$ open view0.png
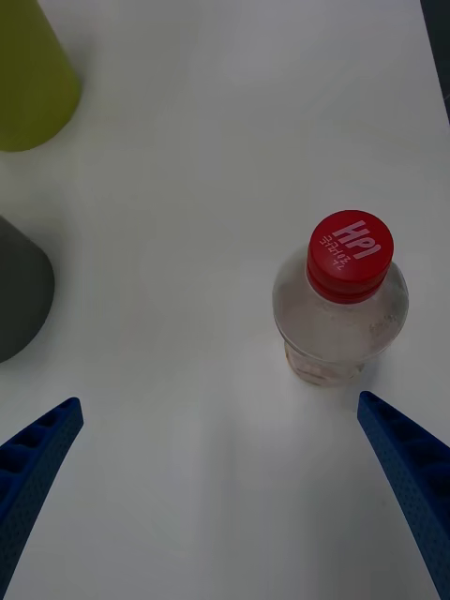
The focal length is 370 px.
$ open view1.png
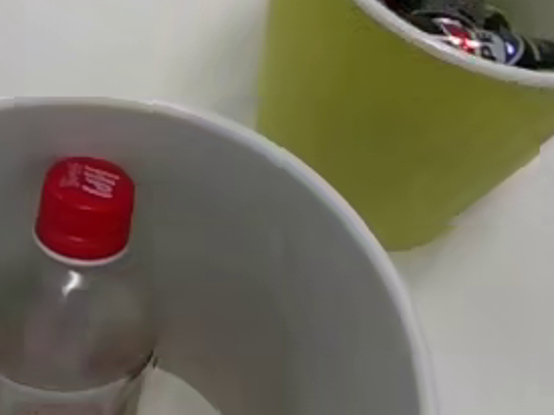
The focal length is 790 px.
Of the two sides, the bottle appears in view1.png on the left.
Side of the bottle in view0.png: right.
